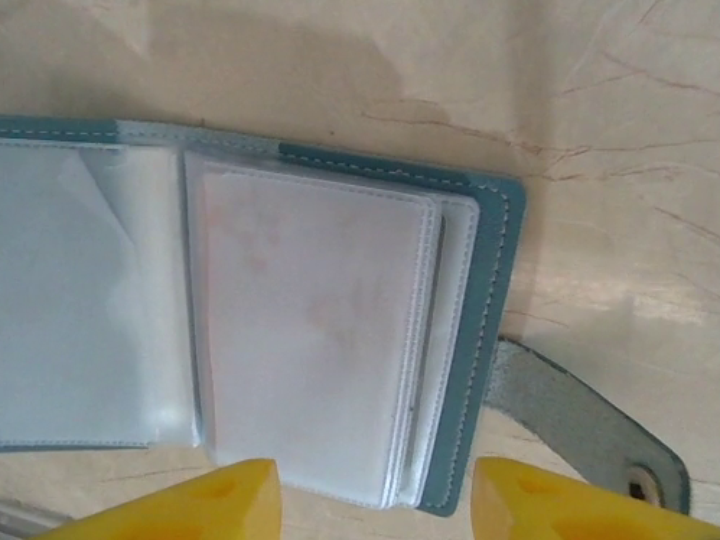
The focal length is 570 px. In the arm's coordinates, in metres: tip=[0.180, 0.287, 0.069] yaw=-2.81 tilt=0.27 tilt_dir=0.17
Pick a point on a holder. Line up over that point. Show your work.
Holder: at (308, 329)
Where the gripper would land: (427, 340)
Gap right in the image ≈ -0.029 m
Gap up in the image ≈ 0.001 m
Image right, in the arm's axes = (cos(yaw), sin(yaw)) = (cos(-2.81), sin(-2.81)) = (-0.946, -0.326)
Image up, in the arm's axes = (-sin(yaw), cos(yaw)) = (0.326, -0.946)
Move = gap right × image right + gap up × image up = -0.029 × (-0.946, -0.326) + 0.001 × (0.326, -0.946) = (0.028, 0.009) m
New position = tip + move = (0.180, 0.287) + (0.028, 0.009) = (0.208, 0.296) m
Distance to move = √(0.028² + 0.009²) = 0.029 m
Already lined up (within 0.02 m)? 0.029 ≥ 0.02, so no
